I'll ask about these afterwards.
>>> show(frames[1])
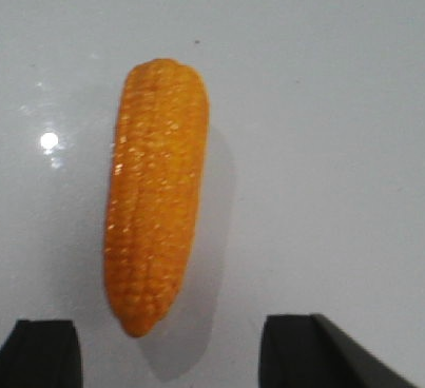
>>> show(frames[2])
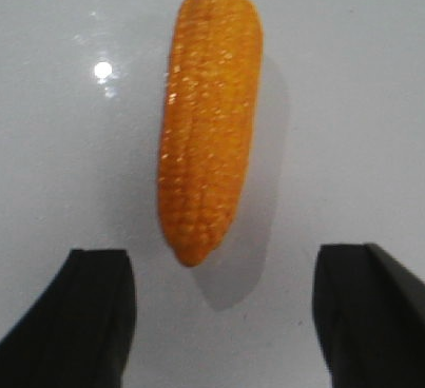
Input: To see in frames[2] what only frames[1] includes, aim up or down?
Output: up
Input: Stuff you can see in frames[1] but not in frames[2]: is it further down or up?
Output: up
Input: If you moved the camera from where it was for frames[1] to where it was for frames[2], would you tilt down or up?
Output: down
